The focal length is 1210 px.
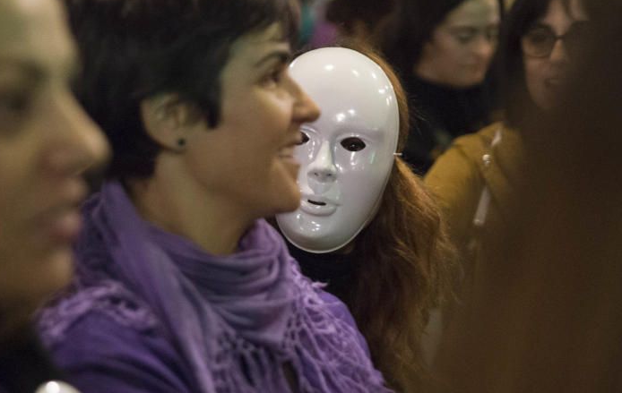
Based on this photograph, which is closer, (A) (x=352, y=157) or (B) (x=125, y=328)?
(B) (x=125, y=328)

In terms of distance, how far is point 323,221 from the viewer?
275 cm

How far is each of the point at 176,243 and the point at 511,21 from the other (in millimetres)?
2352

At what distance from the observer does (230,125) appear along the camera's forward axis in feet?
6.32

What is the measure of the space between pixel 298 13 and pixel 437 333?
1.28 meters

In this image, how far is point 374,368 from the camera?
8.17ft

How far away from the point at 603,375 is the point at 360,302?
5.35 feet

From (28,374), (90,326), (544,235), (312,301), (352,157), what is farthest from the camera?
(352,157)

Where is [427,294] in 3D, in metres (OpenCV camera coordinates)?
(0.28, 0.24, 2.92)

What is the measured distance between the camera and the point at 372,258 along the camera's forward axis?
2860 millimetres

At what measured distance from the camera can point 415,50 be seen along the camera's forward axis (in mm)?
4705

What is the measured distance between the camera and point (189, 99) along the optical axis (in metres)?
1.91

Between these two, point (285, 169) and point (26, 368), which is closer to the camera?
point (26, 368)

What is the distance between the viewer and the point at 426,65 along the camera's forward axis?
4721mm

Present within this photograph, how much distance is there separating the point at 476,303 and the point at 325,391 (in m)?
0.87

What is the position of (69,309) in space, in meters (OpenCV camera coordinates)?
(-0.36, 0.17, 1.82)

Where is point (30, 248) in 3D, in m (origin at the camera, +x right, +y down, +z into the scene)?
(-0.30, 0.06, 1.29)

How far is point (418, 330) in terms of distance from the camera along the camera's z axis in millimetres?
2824

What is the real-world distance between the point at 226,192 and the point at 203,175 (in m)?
0.04

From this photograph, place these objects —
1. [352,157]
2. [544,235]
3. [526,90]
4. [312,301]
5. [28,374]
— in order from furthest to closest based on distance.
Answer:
[526,90] > [352,157] > [312,301] > [28,374] > [544,235]

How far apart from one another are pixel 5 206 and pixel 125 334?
590mm

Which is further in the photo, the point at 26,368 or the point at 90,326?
the point at 90,326

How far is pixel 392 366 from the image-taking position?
270cm
